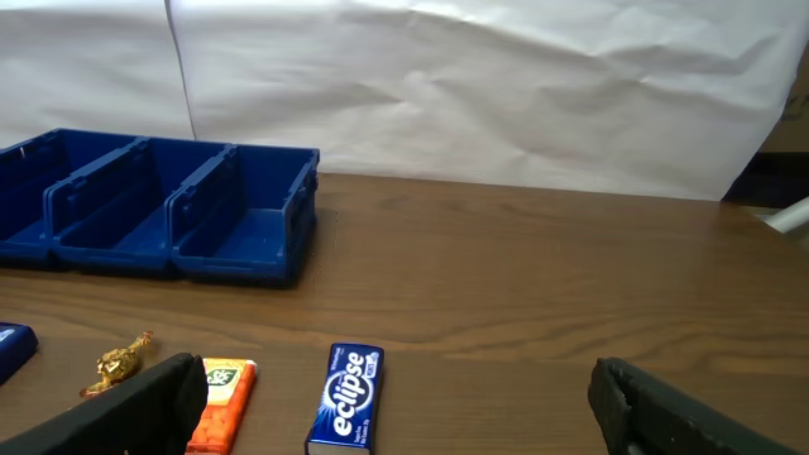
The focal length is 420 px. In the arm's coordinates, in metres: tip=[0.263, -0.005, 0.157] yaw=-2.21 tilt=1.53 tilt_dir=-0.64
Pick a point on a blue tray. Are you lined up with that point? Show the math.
Blue tray: at (121, 204)
Going straight down, the gripper lands: below the picture
Offset right in the picture ≈ -0.279 m
Offset up in the picture ≈ 0.293 m
Picture right, in the arm's axes = (cos(yaw), sin(yaw)) = (cos(-2.21), sin(-2.21)) = (-0.597, -0.803)
Picture up, in the arm's axes = (-sin(yaw), cos(yaw)) = (0.803, -0.597)
Move = offset right · picture right + offset up · picture up = -0.279 · (-0.597, -0.803) + 0.293 · (0.803, -0.597) = (0.402, 0.049) m
Target = tip + move = (0.263, -0.005) + (0.402, 0.049) = (0.665, 0.044) m
Length of the move = √(0.402² + 0.049²) = 0.405 m
Lined up (within 0.02 m)? 0.405 ≥ 0.02, so no
